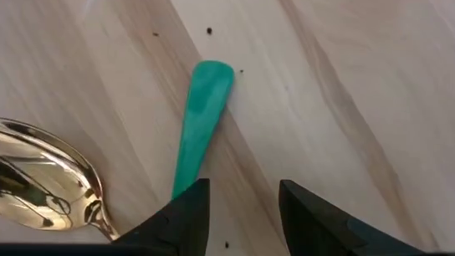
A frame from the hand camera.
1. To close the sideways distance to the spoon near (27, 178), should the arm shift left or right as seen by the wrist camera?
left
2. Cutting a strip off one side of this photo to lose the spoon near (27, 178) but keep the green handle near (201, 107), which side should I cut, left or right?
left
3. Sorting the green handle near (201, 107) and the spoon near (27, 178) by pixel row counted from the top, smallest first, which ends up first in the list: the spoon near (27, 178) or the green handle near (201, 107)?
the green handle
